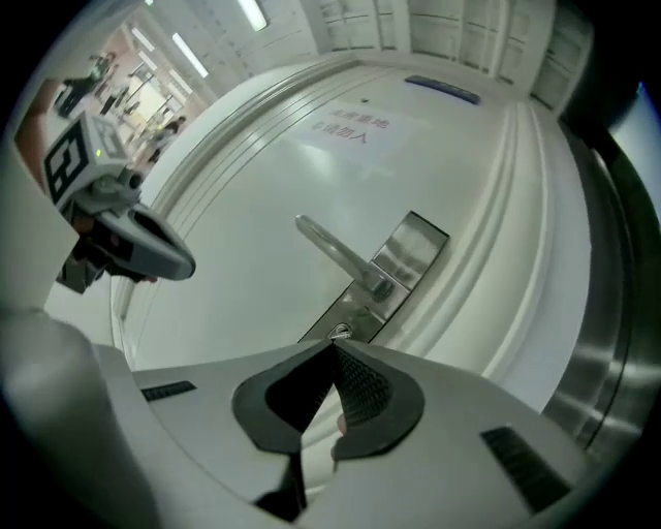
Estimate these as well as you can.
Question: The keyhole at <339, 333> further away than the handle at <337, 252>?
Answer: yes

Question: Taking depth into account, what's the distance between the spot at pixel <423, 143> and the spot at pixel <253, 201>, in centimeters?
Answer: 37.7 centimeters

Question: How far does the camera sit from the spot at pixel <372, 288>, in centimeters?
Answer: 14.3 centimeters

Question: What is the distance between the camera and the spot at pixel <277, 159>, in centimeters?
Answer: 32.4 centimeters

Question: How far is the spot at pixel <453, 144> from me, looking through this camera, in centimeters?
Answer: 23.0 centimeters

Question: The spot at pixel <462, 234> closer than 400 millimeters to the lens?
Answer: yes

